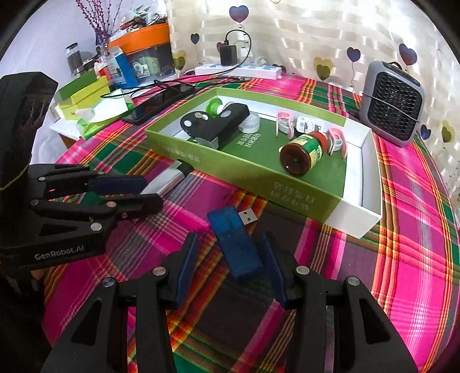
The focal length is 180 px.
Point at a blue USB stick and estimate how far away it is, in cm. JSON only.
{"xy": [235, 242], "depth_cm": 11.2}
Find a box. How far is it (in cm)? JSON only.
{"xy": [352, 211], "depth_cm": 10.1}
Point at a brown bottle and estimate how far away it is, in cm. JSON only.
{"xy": [301, 154], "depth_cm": 13.8}
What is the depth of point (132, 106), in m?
0.303
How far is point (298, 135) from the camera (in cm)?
20.0
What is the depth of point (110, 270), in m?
0.113
